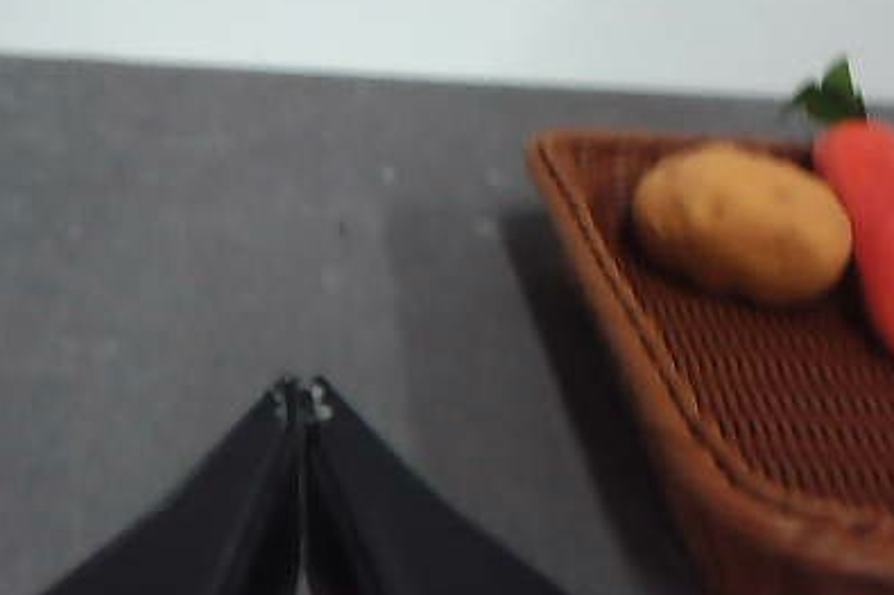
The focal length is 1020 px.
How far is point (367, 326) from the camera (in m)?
0.444
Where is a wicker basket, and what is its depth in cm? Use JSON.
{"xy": [836, 485], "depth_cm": 34.6}
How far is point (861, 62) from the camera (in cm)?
78.3
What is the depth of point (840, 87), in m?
0.510
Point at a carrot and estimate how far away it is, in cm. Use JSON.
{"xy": [861, 152], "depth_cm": 46.6}
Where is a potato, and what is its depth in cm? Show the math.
Position in the image: (741, 220)
Edge pixels: (722, 292), (762, 155)
Apparent span = sqrt((762 - 722)^2 + (292 - 155)^2) = 143 px
Real span: about 6.4 cm
Depth = focal length * real span / apparent span = 1020 * 6.4 / 143 = 45.7 cm
